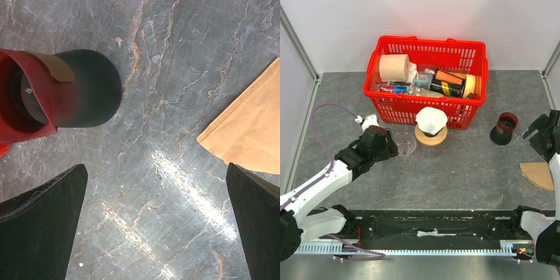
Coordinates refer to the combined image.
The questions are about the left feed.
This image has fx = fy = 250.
Q1. How far forward until the jaws are level with the dark red-rimmed cylindrical cup at pixel 41,96? Answer in a sentence.
A1. The fingertips would draw even with the dark red-rimmed cylindrical cup at pixel 41,96 after a forward move of 2.2 in.

Q2. Is the robot's tool lined up with the dark red-rimmed cylindrical cup at pixel 41,96, allowing 1.4 in of error? (Y/N)
A2. N

